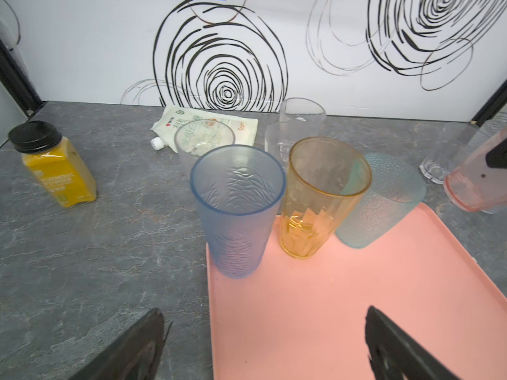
Query: Suppose you trimmed away the left half of the picture. Would most of the yellow bottle at x=50, y=157 remain?
Result: no
Query: In the camera view, is neither 'the gripper is right of the yellow bottle at x=50, y=157' nor 'the yellow bottle at x=50, y=157 is left of the gripper' false?
Result: yes
